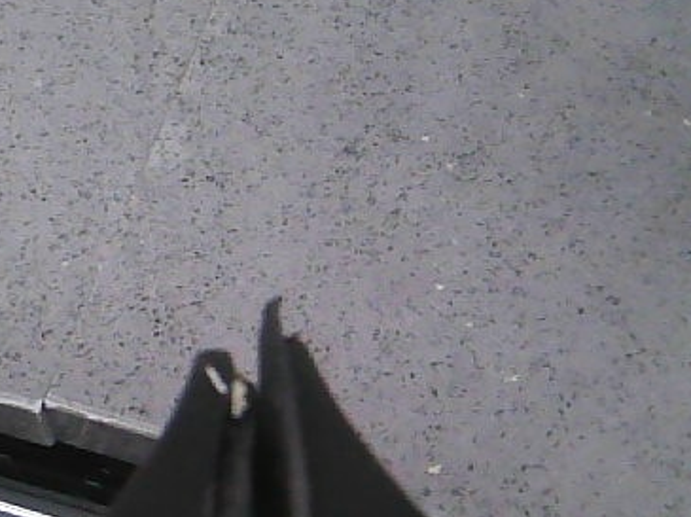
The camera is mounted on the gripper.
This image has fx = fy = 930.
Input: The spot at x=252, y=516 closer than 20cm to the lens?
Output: yep
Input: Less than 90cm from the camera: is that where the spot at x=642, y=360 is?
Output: yep
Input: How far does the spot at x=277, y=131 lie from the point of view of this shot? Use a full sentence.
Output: The z-distance from the camera to the spot at x=277, y=131 is 40.4cm.
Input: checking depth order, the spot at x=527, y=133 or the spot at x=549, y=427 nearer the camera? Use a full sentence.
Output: Checking the spot at x=527, y=133 against the spot at x=549, y=427, the one with less depth is the spot at x=549, y=427.
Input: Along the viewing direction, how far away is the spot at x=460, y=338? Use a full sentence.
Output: The scene depth at the spot at x=460, y=338 is 36.7cm.
